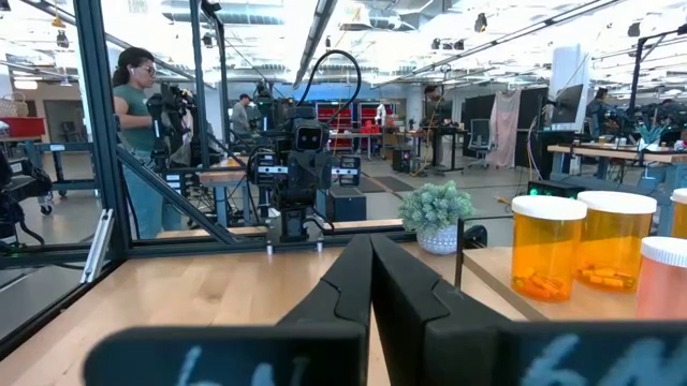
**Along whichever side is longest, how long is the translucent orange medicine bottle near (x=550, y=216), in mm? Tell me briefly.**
It measures roughly 74 mm.

